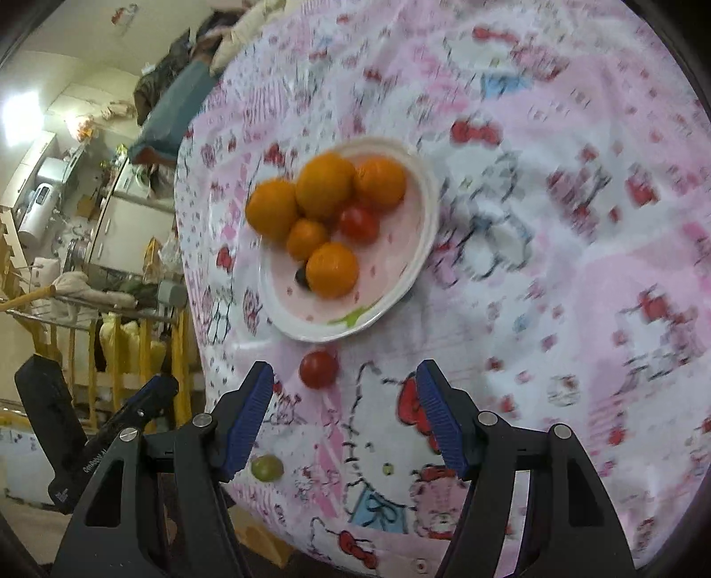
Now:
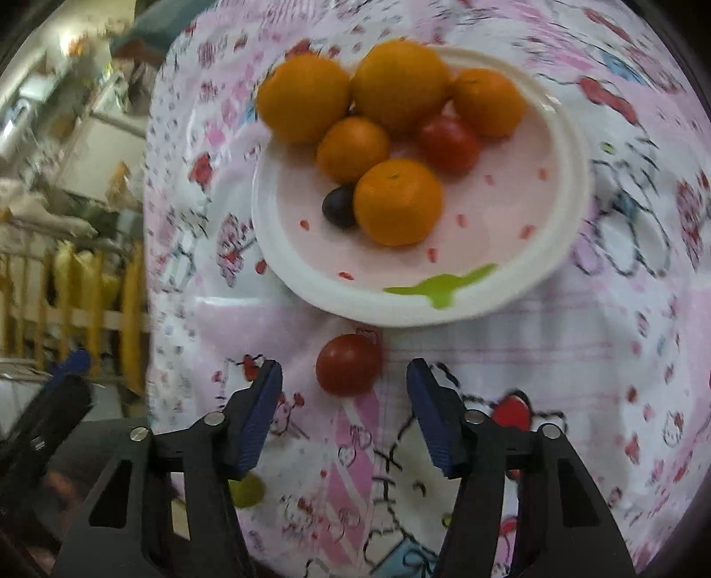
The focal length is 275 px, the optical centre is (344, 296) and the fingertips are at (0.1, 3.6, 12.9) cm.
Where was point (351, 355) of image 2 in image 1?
[316, 364]
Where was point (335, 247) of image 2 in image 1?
[307, 301]
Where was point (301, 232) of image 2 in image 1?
[287, 295]
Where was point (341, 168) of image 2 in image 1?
[299, 254]
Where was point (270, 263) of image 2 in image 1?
[271, 317]
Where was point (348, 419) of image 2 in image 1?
[325, 406]
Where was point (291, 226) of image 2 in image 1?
[281, 293]
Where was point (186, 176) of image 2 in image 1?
[215, 262]
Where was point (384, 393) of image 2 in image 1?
[341, 385]
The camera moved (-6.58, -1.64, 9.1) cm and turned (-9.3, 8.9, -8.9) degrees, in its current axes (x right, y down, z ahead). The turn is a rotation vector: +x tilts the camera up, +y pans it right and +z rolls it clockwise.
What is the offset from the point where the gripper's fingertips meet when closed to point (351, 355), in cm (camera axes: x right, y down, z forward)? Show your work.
Match in image 1: (316, 364)
Lens distortion: small
With the camera's turn undone = (316, 364) rotated by (9.3, -8.9, 8.9) degrees = (266, 311)
Disparity in x = 266 - 351 = -85 px
Pixels from centre = 266 - 344 = -78 px
Depth = (focal length * move right - pixels from centre * move ahead) / disparity = (275 * (-6.58) - (-78) * 9.1) / (-85) = (-1809.5 - (-709.8)) / (-85) = -1099.7 / (-85) = 12.9 cm
Right of the camera = (x - centre x) * depth / focal length = (351 - 344) * 12.9 / 275 = 0.3 cm
Down from the camera = (y - centre y) * depth / focal length = (355 - 296) * 12.9 / 275 = 2.8 cm
Offset = (right, down, depth) - fingertips = (0.3, 2.8, 12.9) - (0.1, 3.6, 12.9) = (0.2, -0.8, 0.0) cm
If I closed now, would that point be between the fingertips? yes
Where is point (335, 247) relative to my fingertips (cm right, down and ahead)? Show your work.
Match in image 1: (307, 301)
Lens distortion: small
With the camera's turn undone = (307, 301) rotated by (9.3, -8.9, 8.9) degrees = (265, 246)
Disparity in x = 265 - 335 = -70 px
Pixels from centre = 265 - 344 = -79 px
Depth = (focal length * move right - pixels from centre * move ahead) / disparity = (275 * (-6.58) - (-79) * 9.1) / (-70) = (-1809.5 - (-718.9)) / (-70) = -1090.6 / (-70) = 15.6 cm
Right of the camera = (x - centre x) * depth / focal length = (335 - 344) * 15.6 / 275 = -0.5 cm
Down from the camera = (y - centre y) * depth / focal length = (247 - 296) * 15.6 / 275 = -2.8 cm
Offset = (right, down, depth) - fingertips = (-0.5, -2.8, 15.6) - (0.1, 3.6, 12.9) = (-0.6, -6.4, 2.7) cm
If I closed now, would that point be between the fingertips? no
